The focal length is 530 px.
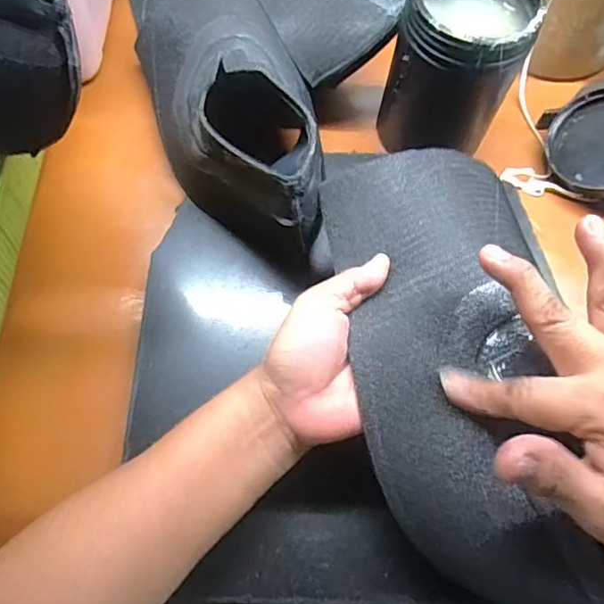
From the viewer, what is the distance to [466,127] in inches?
16.61

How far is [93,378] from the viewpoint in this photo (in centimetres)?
49.3

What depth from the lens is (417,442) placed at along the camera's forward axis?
297mm

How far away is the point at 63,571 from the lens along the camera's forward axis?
273 mm

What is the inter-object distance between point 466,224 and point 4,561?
0.319 metres

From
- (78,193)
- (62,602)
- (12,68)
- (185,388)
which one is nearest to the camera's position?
(12,68)

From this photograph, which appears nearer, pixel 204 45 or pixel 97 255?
pixel 204 45

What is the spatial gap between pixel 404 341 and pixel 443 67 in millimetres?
202

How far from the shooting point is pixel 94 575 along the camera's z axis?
10.80 inches

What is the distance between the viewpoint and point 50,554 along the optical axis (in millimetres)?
278

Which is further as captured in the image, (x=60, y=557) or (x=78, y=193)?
(x=78, y=193)

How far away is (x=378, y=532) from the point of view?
0.346 meters

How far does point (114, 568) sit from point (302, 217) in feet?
0.726

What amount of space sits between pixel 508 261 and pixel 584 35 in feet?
1.018

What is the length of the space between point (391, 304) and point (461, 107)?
0.180 meters

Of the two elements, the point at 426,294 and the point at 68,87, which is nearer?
the point at 68,87

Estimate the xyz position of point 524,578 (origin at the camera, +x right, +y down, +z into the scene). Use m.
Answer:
(0.110, 0.136, 0.277)

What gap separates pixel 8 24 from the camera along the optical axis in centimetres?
22.2

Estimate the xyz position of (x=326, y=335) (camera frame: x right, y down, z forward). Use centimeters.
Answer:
(1.4, 1.9, 30.4)

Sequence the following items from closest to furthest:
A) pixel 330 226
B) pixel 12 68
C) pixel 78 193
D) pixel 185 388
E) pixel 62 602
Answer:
pixel 12 68 → pixel 62 602 → pixel 330 226 → pixel 185 388 → pixel 78 193

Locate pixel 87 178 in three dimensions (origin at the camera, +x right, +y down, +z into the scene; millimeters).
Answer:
(-188, -108, 452)

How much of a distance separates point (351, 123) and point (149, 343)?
0.889 feet

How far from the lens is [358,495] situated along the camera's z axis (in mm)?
355
